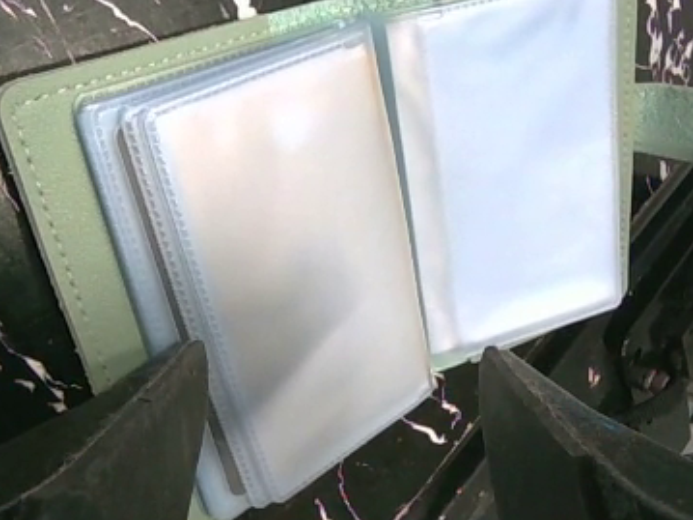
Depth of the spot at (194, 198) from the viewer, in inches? 5.7 inches
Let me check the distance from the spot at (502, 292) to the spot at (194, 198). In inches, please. 3.8 inches
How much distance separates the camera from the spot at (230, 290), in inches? 6.1 inches
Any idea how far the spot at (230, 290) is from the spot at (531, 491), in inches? 2.9 inches
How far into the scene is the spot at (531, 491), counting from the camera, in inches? 4.2 inches
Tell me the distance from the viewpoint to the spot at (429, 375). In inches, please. 8.0 inches
